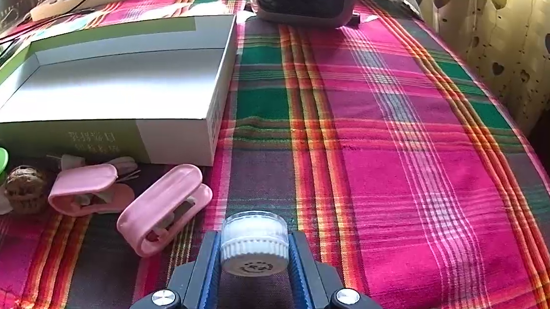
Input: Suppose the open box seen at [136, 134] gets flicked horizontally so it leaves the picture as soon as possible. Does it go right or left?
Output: Left.
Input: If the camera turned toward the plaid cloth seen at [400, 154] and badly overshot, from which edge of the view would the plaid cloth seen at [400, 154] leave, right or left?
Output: Left.
